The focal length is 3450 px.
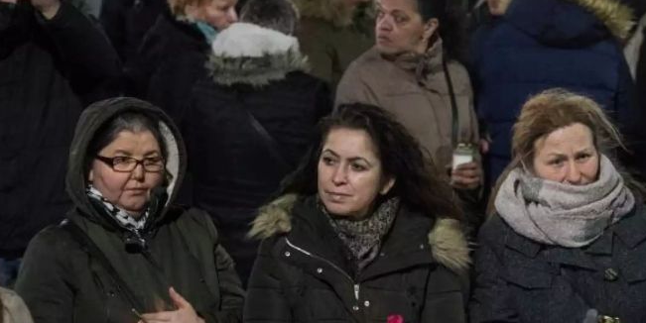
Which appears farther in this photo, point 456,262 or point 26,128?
point 26,128

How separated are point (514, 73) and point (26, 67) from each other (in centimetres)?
296

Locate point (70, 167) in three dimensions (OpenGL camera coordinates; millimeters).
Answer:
(-787, -20, -10786)

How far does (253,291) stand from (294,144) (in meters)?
3.67

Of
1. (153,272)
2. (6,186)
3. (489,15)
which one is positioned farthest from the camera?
(489,15)

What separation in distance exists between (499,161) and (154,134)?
15.7ft

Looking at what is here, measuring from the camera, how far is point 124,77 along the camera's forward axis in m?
15.6

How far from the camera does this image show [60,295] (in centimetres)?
1059

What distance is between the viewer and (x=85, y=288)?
10.6 m

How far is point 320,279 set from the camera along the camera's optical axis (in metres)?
11.0

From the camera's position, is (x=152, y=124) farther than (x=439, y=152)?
No

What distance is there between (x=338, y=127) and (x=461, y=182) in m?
3.15

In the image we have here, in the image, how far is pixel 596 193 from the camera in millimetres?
11495

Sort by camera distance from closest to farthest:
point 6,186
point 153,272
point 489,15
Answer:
point 153,272, point 6,186, point 489,15

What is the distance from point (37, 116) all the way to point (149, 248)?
252 cm

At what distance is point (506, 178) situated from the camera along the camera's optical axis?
11.9 meters

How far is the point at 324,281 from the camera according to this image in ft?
36.2

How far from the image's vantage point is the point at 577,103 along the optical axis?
12.1 m

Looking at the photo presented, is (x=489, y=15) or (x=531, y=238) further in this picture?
(x=489, y=15)

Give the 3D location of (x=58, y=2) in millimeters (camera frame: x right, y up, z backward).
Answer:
(-1008, 606, -13130)

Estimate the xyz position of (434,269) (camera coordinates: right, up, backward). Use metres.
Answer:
(0.36, -0.35, -11.21)

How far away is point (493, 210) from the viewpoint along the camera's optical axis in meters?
12.5

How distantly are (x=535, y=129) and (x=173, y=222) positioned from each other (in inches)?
59.0
